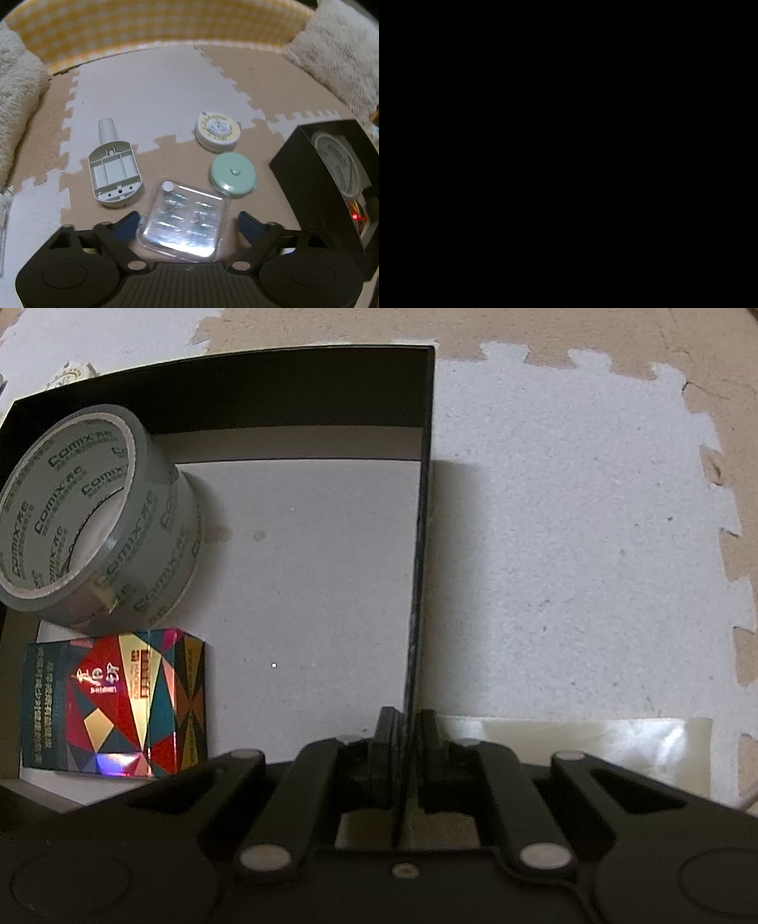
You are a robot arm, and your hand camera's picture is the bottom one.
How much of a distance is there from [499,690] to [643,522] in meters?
0.096

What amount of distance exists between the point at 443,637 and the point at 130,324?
304 mm

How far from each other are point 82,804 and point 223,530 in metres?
0.138

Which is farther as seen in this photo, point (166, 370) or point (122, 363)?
point (122, 363)

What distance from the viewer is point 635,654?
6.45 inches

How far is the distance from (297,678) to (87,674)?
0.277 ft

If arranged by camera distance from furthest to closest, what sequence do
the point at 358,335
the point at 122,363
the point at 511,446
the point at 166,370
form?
the point at 122,363 > the point at 358,335 > the point at 511,446 > the point at 166,370

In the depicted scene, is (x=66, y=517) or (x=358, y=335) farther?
(x=358, y=335)

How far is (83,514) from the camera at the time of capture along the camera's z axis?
199 mm

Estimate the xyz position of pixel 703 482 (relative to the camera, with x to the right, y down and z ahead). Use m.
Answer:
(0.151, -0.062, 0.179)

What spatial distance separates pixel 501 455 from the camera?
0.192 metres

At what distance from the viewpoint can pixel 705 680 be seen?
157 millimetres

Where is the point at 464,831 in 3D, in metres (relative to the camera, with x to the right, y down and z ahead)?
(0.028, 0.072, 0.147)

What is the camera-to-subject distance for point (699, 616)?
0.539ft

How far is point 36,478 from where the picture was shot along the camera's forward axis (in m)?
0.165

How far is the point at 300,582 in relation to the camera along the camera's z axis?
18.4cm

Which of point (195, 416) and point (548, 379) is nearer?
point (195, 416)

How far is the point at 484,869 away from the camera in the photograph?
0.053 m

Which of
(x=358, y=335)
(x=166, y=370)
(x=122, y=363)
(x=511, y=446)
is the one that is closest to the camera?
(x=166, y=370)

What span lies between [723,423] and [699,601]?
10.7 cm

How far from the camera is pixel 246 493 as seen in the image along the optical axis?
0.197m

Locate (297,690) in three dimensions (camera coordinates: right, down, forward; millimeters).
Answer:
(-30, 28, 174)
